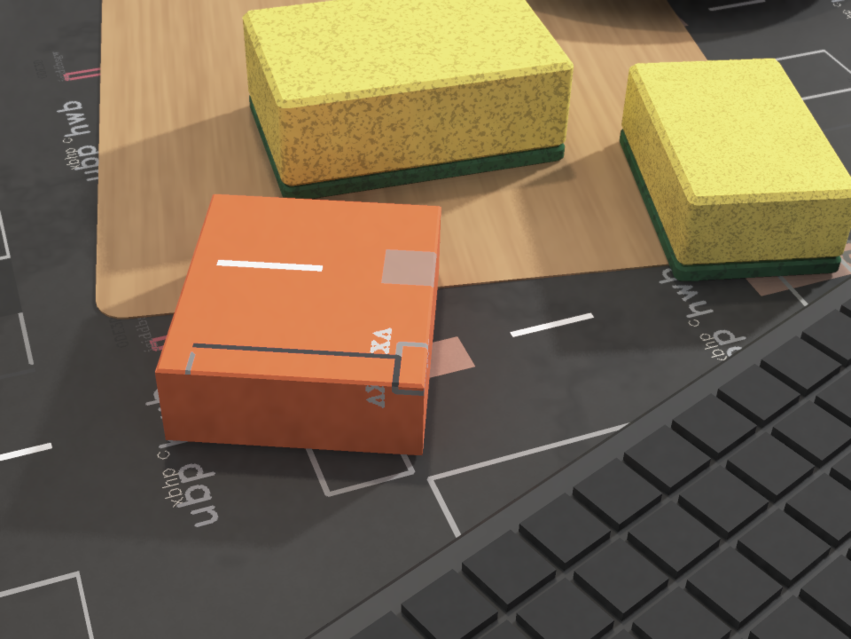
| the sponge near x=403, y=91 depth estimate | 17 inches |
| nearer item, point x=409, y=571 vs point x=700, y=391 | point x=409, y=571 |
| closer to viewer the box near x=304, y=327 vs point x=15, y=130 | the box near x=304, y=327 |
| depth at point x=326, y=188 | 18 inches |
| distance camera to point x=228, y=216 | 16 inches |
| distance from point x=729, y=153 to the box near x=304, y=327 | 6 inches |
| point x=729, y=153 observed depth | 16 inches |
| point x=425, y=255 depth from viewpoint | 15 inches |
